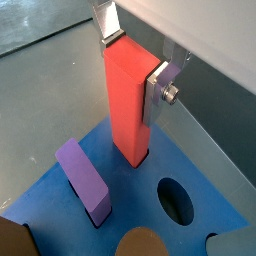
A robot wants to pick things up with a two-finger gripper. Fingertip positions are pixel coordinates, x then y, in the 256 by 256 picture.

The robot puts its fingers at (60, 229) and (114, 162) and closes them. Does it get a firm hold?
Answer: Yes

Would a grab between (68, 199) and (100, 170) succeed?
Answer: Yes

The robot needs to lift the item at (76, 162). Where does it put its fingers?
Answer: [[67, 207], [103, 169]]

